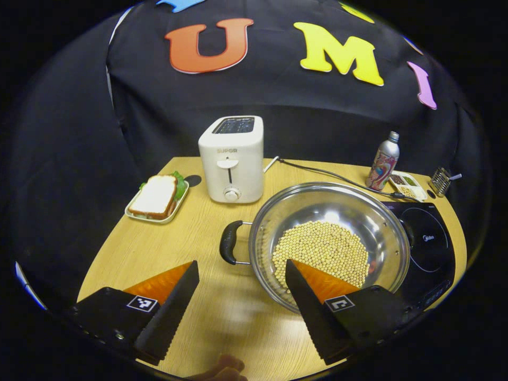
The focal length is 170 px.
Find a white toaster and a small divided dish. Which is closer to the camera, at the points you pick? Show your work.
White toaster: pixel (232, 141), depth ≈ 27.3 cm
Small divided dish: pixel (128, 213), depth ≈ 31.3 cm
Comparison: 27.3 < 31.3
Answer: white toaster
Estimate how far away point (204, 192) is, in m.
0.39
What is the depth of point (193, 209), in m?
0.35
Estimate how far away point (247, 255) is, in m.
0.26
